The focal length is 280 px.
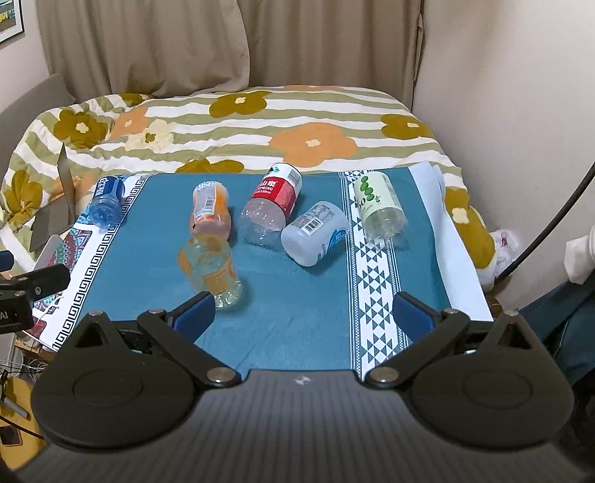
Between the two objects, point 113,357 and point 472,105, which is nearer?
point 113,357

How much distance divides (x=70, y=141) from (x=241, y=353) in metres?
1.270

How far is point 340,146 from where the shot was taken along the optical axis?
2.870 ft

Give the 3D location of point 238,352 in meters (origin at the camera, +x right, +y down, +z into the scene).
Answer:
(-0.072, 0.138, 0.287)

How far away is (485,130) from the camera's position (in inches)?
29.73

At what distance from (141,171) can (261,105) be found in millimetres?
551

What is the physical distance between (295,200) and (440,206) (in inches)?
8.62

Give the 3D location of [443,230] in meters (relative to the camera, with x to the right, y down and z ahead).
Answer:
(0.193, -0.001, 0.344)

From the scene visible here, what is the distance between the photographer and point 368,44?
3.856 ft

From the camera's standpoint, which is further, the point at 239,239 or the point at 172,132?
the point at 172,132

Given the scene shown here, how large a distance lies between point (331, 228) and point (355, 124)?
30.39 inches

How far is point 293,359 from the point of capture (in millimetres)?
283

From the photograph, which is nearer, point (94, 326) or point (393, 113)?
point (94, 326)

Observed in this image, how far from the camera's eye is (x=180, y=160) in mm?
870

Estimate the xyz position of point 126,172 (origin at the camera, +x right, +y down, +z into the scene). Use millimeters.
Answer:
(-630, -212, 843)

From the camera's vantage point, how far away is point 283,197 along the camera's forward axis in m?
0.379

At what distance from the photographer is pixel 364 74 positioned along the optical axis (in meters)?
1.308

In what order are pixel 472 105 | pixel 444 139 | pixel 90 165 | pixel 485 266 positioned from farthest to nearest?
pixel 444 139 > pixel 90 165 > pixel 472 105 > pixel 485 266

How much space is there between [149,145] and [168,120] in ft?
0.594

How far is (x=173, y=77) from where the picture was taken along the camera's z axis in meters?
1.257

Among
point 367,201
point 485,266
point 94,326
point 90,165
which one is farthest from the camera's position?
point 90,165

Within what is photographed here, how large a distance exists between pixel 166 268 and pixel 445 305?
1.256 ft

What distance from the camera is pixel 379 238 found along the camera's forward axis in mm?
383
